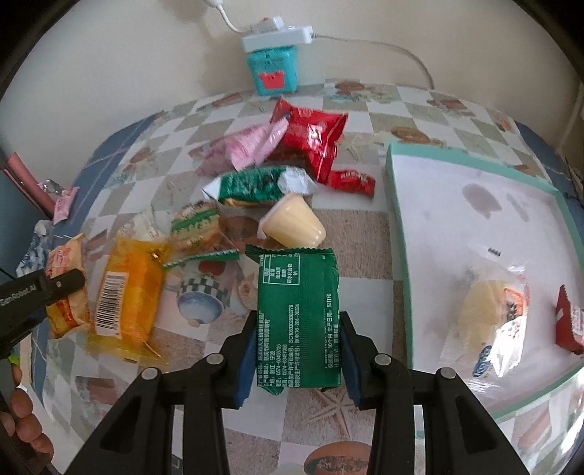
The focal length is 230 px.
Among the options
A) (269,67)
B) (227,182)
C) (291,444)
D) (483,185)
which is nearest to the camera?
(291,444)

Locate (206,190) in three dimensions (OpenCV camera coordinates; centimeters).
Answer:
(-6.8, -5.0, 15.5)

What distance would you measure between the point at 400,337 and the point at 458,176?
18.2cm

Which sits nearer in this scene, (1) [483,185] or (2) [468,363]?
(2) [468,363]

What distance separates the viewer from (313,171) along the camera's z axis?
20.0 centimetres

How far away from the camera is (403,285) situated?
0.473 ft

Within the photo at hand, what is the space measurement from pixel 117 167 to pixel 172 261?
0.323 m

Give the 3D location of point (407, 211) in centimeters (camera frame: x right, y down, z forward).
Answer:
(9.7, -4.0, 17.6)

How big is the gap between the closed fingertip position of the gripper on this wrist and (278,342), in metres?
0.030

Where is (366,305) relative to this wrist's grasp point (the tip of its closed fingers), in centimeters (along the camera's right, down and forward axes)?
(4.9, -0.3, 2.1)

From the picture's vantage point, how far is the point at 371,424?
0.112m

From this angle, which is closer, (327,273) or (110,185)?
(327,273)

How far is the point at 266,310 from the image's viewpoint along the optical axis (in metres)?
0.107

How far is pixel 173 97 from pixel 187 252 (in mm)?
470

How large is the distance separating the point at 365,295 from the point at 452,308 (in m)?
0.071

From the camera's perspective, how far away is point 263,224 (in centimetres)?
15.1

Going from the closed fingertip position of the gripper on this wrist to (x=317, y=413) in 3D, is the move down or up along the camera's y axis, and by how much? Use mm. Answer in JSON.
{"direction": "down", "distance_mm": 65}

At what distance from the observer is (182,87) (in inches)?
13.82

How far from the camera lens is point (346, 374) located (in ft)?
0.275

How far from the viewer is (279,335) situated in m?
0.102

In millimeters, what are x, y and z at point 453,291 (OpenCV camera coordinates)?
(121, 26, 141)

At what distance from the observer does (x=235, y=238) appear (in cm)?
19.0

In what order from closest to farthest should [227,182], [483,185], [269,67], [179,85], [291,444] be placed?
[291,444] < [227,182] < [483,185] < [269,67] < [179,85]

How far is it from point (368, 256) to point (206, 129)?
307mm

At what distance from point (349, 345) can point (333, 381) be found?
22 mm

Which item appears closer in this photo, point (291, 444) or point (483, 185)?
point (291, 444)

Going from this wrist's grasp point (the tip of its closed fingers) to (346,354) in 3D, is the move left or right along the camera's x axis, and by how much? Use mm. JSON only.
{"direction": "right", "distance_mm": 21}
